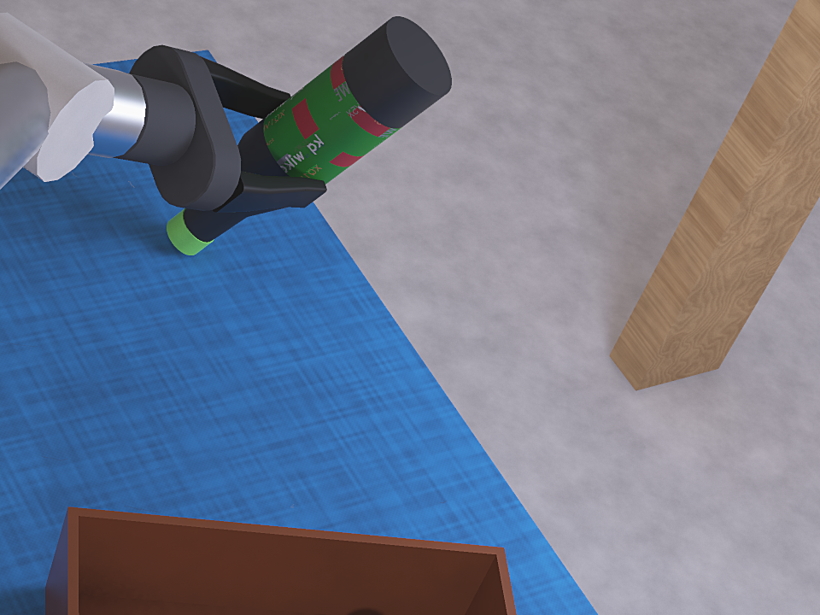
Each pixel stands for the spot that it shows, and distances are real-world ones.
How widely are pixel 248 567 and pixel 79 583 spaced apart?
98 mm

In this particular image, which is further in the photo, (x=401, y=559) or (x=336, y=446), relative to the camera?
(x=336, y=446)

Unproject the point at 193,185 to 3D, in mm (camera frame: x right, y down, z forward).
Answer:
(-133, -75, 1227)

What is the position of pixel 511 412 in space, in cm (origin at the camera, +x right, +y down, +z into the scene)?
(12.2, 12.7, 240.8)

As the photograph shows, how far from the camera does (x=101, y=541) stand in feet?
3.723

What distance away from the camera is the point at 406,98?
126.7 cm

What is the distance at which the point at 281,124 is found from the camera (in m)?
1.309

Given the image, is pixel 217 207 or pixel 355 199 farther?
pixel 355 199

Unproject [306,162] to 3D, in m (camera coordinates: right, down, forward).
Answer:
(-0.068, -0.094, 1.307)

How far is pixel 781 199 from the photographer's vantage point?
232.5 centimetres

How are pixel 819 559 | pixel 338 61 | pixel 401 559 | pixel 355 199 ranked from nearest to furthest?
1. pixel 401 559
2. pixel 338 61
3. pixel 819 559
4. pixel 355 199

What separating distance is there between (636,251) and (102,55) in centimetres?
75.9

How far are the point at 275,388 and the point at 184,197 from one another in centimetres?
16.6

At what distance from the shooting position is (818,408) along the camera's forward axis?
2581mm

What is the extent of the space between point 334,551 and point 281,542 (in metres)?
0.033

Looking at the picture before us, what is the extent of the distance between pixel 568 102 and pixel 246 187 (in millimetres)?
1691

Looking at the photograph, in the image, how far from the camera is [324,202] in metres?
2.577

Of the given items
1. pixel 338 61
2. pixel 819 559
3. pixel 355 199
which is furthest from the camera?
pixel 355 199

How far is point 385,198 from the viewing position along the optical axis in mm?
2619

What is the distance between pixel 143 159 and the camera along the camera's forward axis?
3.995ft

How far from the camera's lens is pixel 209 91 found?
1247 millimetres

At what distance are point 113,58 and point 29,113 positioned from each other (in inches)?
63.01

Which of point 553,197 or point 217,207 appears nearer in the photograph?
point 217,207
